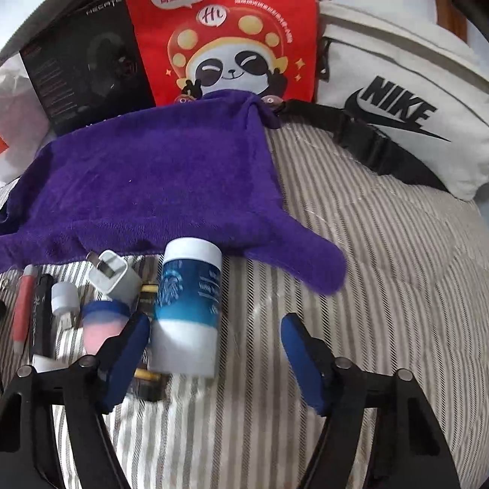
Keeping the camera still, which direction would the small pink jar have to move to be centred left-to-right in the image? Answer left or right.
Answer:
right
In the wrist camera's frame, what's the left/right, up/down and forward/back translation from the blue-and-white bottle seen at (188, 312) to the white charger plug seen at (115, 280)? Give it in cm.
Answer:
left by 4.8cm / up by 1.2cm / forward by 2.3cm
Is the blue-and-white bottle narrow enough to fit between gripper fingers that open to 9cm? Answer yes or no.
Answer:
yes
